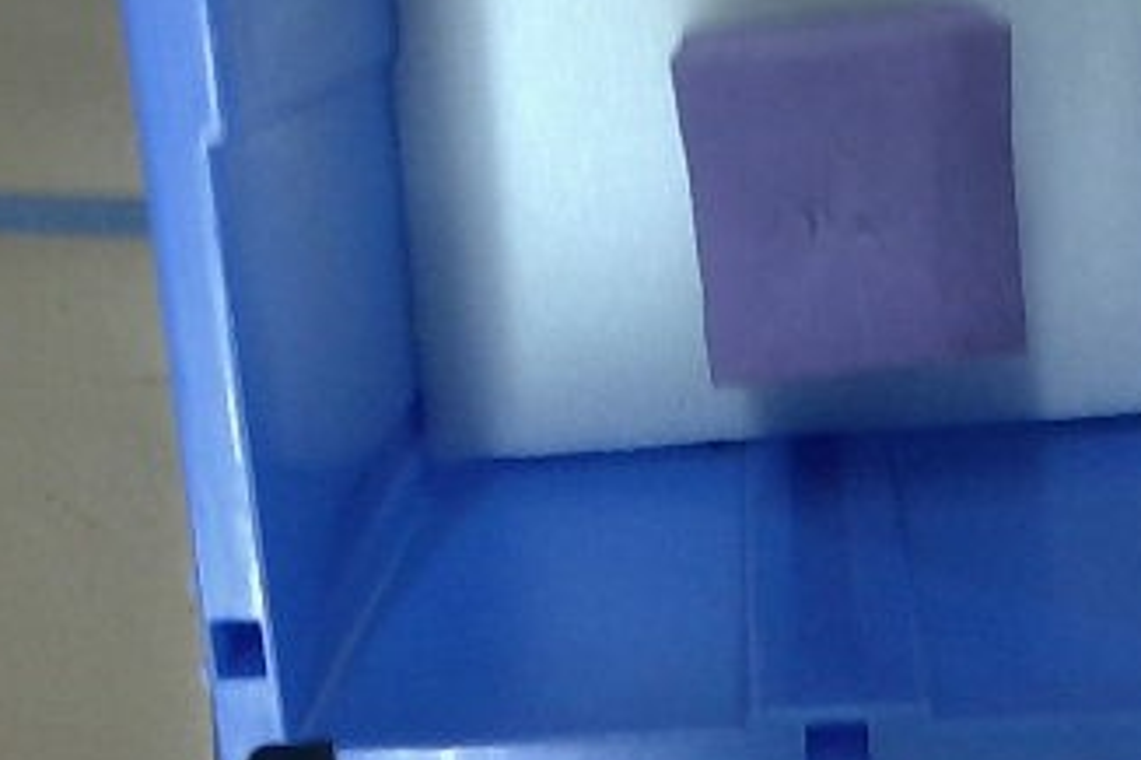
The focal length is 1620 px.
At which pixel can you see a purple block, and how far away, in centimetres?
(855,194), 29 cm
